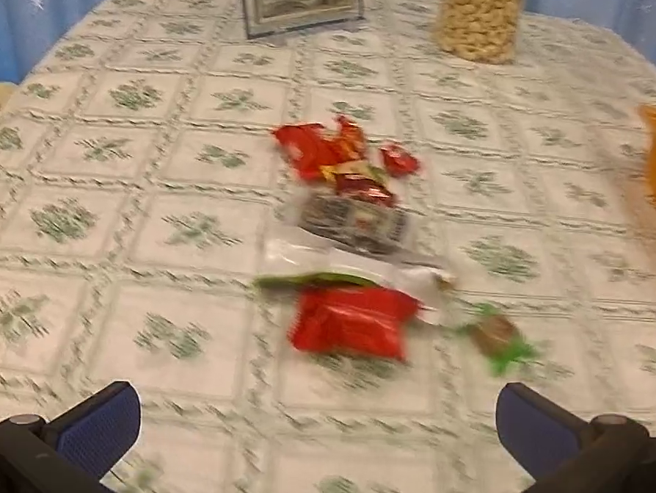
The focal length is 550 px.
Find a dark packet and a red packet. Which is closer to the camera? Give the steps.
Dark packet: at (351, 223), depth ≈ 34.2 cm
Red packet: at (348, 329), depth ≈ 27.6 cm
Depths: 27.6 < 34.2
Closer: red packet
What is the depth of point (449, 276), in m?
0.319
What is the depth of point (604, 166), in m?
0.467
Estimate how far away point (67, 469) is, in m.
0.075
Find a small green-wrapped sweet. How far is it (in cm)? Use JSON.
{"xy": [502, 341], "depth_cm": 29.4}
